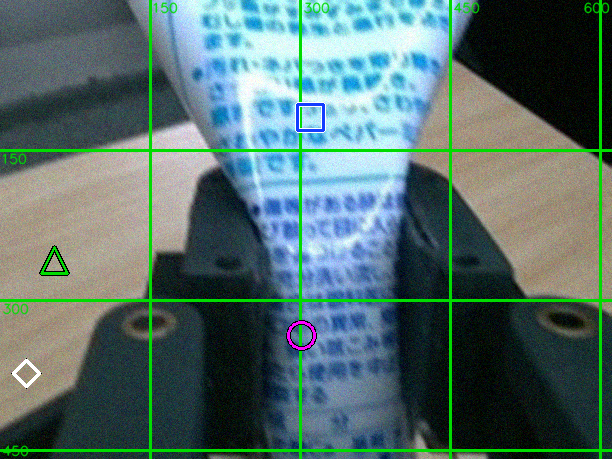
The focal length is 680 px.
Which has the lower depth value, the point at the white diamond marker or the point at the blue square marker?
the point at the blue square marker
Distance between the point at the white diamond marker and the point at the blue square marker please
0.236 m
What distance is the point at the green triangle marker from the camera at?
0.324 m
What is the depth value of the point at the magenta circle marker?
0.090 m
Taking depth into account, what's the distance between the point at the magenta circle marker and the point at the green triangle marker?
0.264 m
